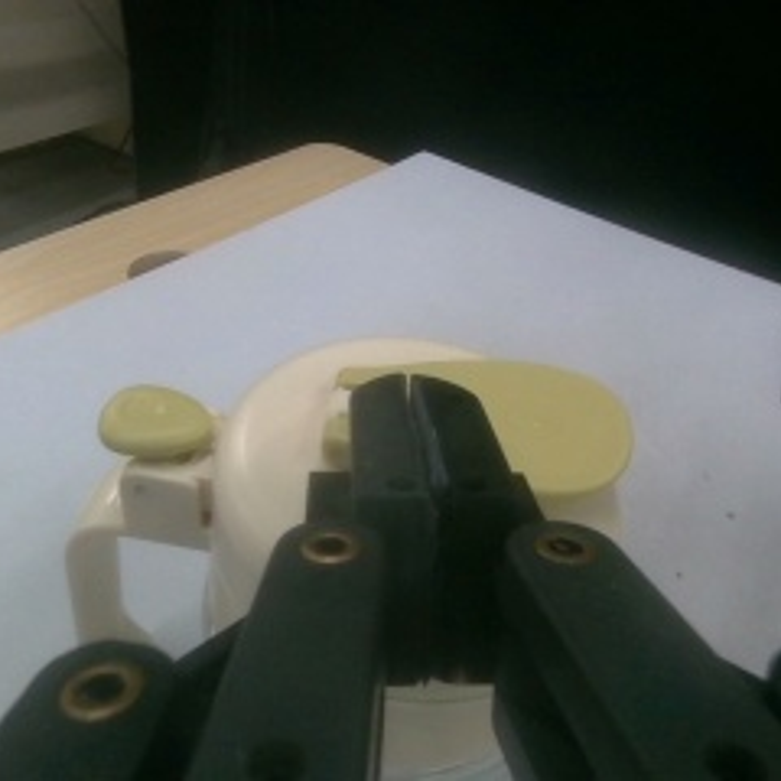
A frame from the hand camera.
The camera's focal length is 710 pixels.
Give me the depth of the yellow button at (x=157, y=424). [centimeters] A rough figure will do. 14 centimeters.
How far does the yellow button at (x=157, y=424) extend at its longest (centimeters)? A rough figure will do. 2 centimeters.
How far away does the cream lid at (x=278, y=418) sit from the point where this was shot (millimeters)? 135 millimeters.
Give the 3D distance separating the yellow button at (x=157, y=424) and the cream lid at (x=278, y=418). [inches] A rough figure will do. 1 inch.
